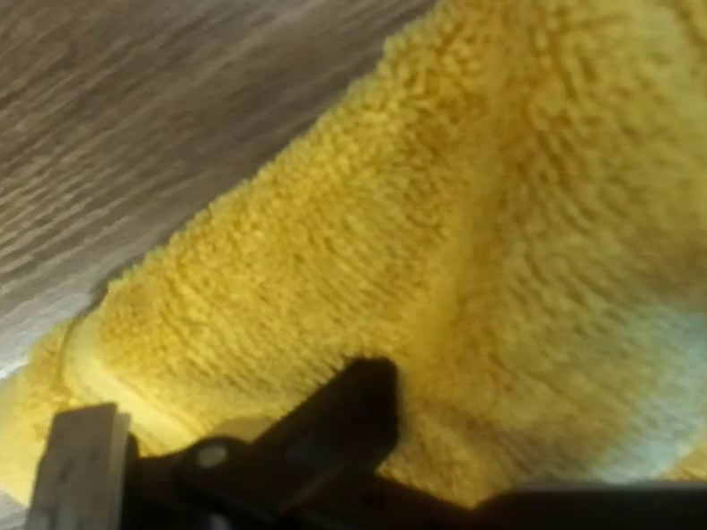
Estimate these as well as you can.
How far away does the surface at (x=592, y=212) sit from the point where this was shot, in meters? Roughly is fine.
I'd say 0.11 m.
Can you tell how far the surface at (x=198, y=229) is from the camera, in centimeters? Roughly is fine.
About 15 cm from the camera.
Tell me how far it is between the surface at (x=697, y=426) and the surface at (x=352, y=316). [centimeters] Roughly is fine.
Around 7 cm, point to point.
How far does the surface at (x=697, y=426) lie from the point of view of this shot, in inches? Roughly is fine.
About 5 in from the camera.
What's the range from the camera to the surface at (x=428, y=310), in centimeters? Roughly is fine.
Depth: 13 cm.
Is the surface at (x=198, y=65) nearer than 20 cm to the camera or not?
Yep
